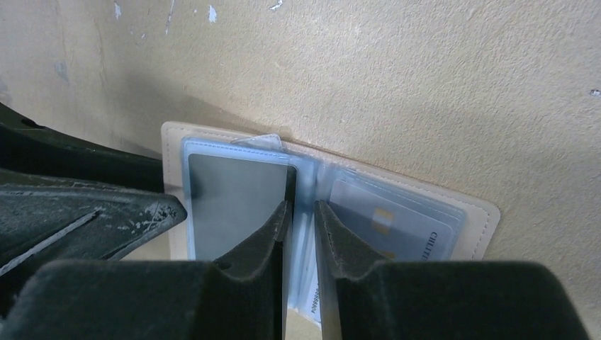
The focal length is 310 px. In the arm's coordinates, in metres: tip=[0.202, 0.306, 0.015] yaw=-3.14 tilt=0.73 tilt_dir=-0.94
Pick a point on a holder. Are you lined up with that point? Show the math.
Holder: pixel (476, 212)
Where the gripper would land if it went straight down: (305, 204)
Offset right in the picture ≈ 0.073 m
Offset up in the picture ≈ 0.010 m (measured parallel to the ground, though from here the point appears below the landing spot)
Picture right, in the arm's axes = (cos(yaw), sin(yaw)) = (cos(-3.14), sin(-3.14)) = (-1.000, -0.002)
Picture up, in the arm's axes = (-sin(yaw), cos(yaw)) = (0.002, -1.000)
Move = offset right · picture right + offset up · picture up = 0.073 · (-1.000, -0.002) + 0.010 · (0.002, -1.000) = (-0.073, -0.010) m
New position = tip + move = (0.202, 0.306) + (-0.073, -0.010) = (0.129, 0.296) m
Length of the move = √((-0.073)² + (-0.010)²) = 0.074 m
Lined up (within 0.02 m)? 0.074 ≥ 0.02, so no
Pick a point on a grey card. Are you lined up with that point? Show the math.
Grey card: pixel (234, 202)
Where the gripper would land if it went straight down: (305, 204)
Offset right in the picture ≈ -0.038 m
Offset up in the picture ≈ -0.003 m
Picture right, in the arm's axes = (cos(yaw), sin(yaw)) = (cos(-3.14), sin(-3.14)) = (-1.000, -0.002)
Picture up, in the arm's axes = (-sin(yaw), cos(yaw)) = (0.002, -1.000)
Move = offset right · picture right + offset up · picture up = -0.038 · (-1.000, -0.002) + (-0.003) · (0.002, -1.000) = (0.038, 0.003) m
New position = tip + move = (0.202, 0.306) + (0.038, 0.003) = (0.240, 0.309) m
Length of the move = √(0.038² + 0.003²) = 0.038 m
Lined up (within 0.02 m)? 0.038 ≥ 0.02, so no
